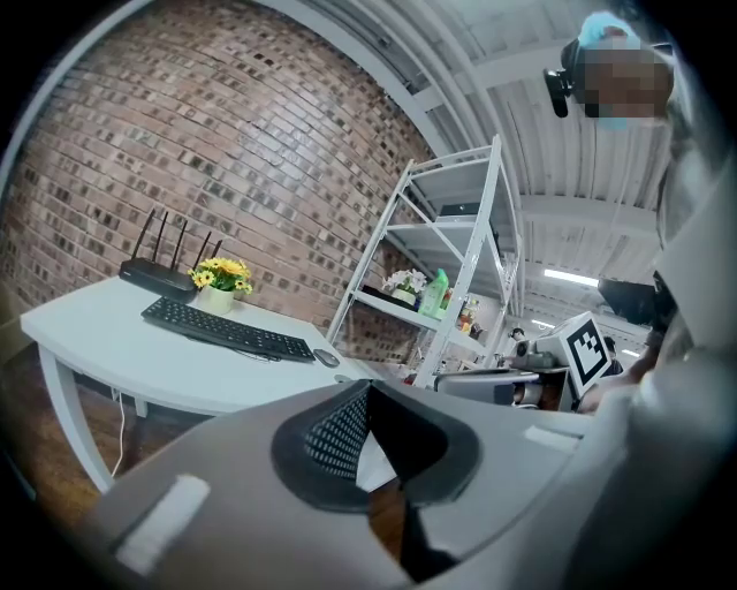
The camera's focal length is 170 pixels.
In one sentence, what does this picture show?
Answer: A fisheye view from a gripper shows a white desk with a router, yellow flowers, a keyboard and a mouse by a brick wall, with a metal shelf and a person with a blurred face to the right.
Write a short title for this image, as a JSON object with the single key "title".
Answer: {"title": "Fisheye View of a Desk Beside a Brick Wall"}
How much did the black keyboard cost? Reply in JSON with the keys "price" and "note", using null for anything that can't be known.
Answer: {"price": null, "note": "The photo doesn't show what the keyboard cost, so I can't tell."}
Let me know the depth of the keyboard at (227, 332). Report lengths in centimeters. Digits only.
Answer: 34.6
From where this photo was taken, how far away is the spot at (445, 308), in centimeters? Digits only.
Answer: 81.3
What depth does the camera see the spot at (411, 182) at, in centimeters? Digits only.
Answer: 103.8
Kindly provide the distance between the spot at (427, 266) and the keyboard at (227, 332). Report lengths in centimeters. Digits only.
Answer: 130.3
